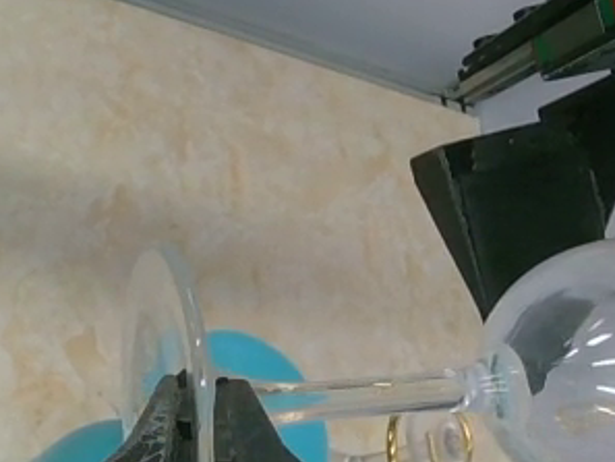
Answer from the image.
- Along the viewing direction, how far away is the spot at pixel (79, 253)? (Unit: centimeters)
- 59.6 cm
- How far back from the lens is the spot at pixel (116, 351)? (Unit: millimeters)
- 583 mm
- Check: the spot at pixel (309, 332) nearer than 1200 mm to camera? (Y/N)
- Y
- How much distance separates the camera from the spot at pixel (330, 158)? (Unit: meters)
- 0.787 m
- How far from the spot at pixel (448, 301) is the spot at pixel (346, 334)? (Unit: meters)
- 0.137 m
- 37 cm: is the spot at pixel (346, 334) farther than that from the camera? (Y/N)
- Y
